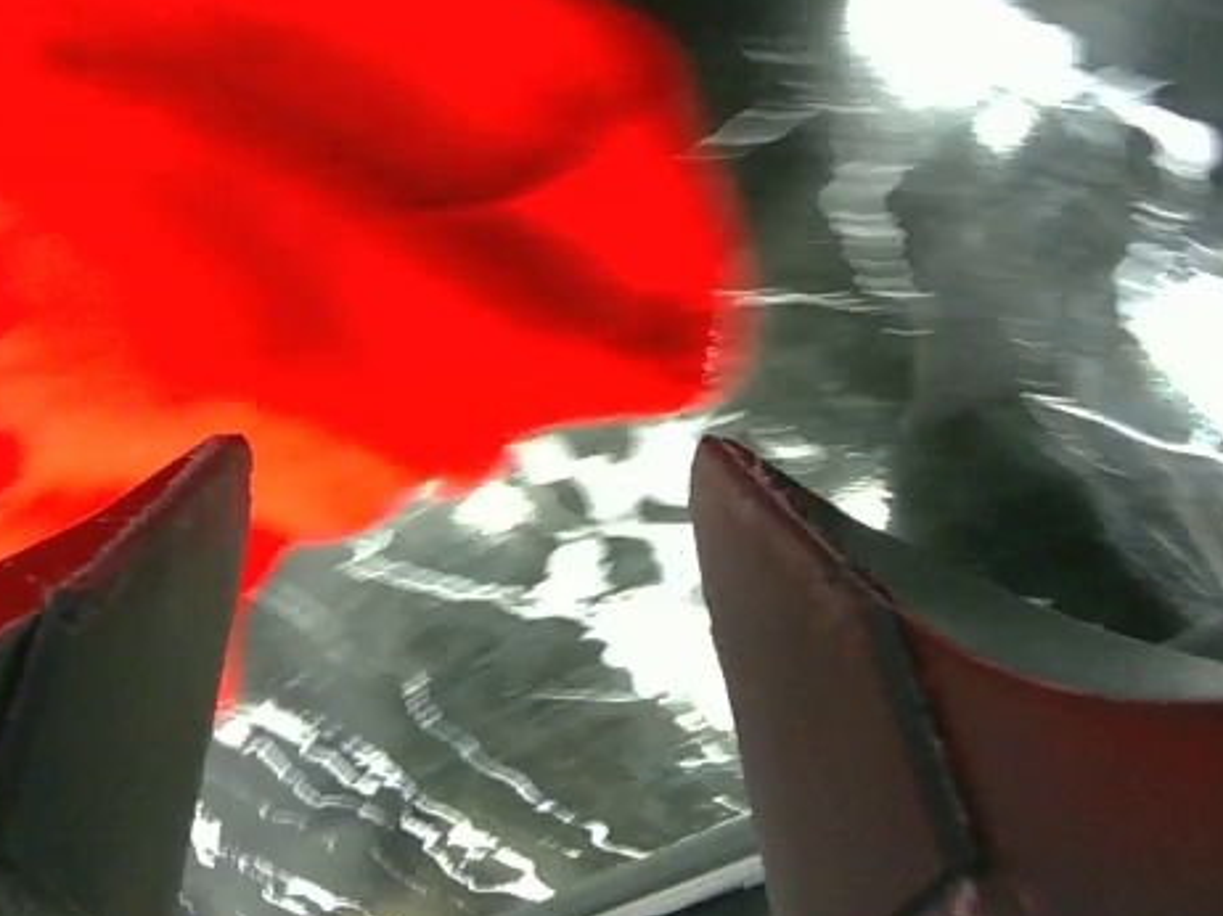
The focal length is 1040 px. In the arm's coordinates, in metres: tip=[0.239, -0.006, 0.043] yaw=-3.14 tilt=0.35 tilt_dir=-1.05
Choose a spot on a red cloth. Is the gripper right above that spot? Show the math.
Red cloth: pixel (125, 146)
Going straight down, the gripper lands at: (496, 360)
Gap right in the image ≈ -0.059 m
Gap up in the image ≈ 0.033 m
Image right, in the arm's axes = (cos(yaw), sin(yaw)) = (cos(-3.14), sin(-3.14)) = (-1.000, -0.002)
Image up, in the arm's axes = (-sin(yaw), cos(yaw)) = (0.002, -1.000)
Move = gap right · image right + gap up · image up = -0.059 · (-1.000, -0.002) + 0.033 · (0.002, -1.000) = (0.059, -0.033) m
Goal = tip + move = (0.239, -0.006) + (0.059, -0.033) = (0.298, -0.039) m
Length of the move = √(0.059² + (-0.033)²) = 0.068 m
Lined up (within 0.02 m)? 0.068 ≥ 0.02, so no
